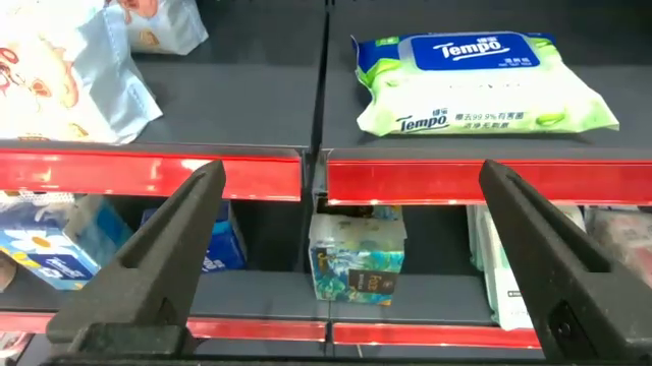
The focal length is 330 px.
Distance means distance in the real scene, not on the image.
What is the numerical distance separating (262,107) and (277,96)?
0.023 m

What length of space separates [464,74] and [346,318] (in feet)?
1.557

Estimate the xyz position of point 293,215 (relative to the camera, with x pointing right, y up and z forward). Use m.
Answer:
(-0.066, -0.070, 0.745)

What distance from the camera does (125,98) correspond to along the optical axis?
28.8 cm

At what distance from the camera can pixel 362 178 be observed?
0.930ft

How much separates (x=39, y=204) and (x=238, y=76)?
418 millimetres

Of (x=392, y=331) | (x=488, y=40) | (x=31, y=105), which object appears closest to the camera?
(x=31, y=105)

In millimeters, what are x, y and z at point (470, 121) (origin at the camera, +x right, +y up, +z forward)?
(117, 50, 270)

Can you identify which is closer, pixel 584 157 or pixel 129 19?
pixel 584 157

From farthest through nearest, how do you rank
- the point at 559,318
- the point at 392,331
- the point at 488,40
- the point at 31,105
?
1. the point at 392,331
2. the point at 488,40
3. the point at 31,105
4. the point at 559,318

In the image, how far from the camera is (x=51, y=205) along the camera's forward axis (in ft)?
1.726

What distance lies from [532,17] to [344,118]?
0.327 meters

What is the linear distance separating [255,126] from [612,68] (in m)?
0.383

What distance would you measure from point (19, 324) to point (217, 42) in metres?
0.652

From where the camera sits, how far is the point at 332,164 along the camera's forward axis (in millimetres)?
281

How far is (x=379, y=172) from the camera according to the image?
0.282 m

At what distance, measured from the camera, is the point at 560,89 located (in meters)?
0.259

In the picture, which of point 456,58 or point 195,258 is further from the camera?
point 456,58

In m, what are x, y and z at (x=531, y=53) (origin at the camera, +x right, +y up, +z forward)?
(0.172, 0.108, 0.279)

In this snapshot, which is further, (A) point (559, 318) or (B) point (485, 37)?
(B) point (485, 37)

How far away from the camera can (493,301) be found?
0.583 meters

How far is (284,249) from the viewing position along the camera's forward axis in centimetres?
69.3

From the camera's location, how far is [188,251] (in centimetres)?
9.3
